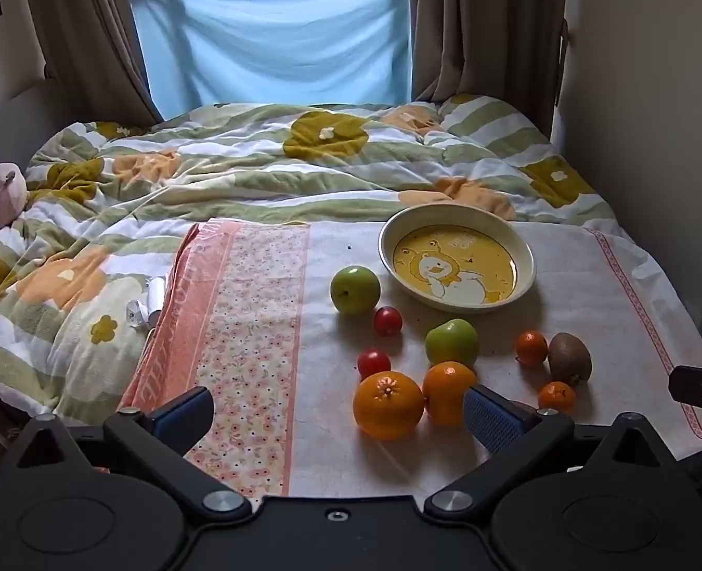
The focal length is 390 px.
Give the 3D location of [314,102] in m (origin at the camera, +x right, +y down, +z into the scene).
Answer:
(-0.152, -0.792, 1.541)

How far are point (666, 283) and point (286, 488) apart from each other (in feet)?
1.77

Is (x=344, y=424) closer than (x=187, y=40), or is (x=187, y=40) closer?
(x=344, y=424)

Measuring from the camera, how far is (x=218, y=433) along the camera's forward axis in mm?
331

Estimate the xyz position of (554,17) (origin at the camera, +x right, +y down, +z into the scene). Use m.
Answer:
(0.786, -1.031, 1.070)

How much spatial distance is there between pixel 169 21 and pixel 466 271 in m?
1.62

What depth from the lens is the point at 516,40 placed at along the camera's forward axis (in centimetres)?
117.7

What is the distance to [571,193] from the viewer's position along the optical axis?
89.6cm

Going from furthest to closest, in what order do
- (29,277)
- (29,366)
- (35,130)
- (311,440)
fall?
(35,130) > (29,277) > (29,366) > (311,440)

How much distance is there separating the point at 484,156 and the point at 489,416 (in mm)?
1016

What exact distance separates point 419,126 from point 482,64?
0.36 meters

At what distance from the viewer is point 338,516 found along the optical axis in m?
0.06

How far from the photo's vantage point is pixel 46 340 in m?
0.62

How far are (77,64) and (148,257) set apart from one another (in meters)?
1.13

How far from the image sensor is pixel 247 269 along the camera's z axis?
19.37 inches

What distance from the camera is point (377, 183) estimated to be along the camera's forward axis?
96.6 cm

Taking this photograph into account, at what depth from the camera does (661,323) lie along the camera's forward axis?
1.311 feet

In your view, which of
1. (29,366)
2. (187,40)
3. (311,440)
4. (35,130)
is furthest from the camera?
(187,40)

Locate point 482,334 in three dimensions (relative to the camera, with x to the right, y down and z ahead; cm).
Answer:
(14.5, 5.3, 40.9)

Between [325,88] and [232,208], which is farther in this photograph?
[325,88]

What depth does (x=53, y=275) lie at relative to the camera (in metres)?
0.72

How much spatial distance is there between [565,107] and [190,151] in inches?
55.12

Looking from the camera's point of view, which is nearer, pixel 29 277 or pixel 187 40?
pixel 29 277
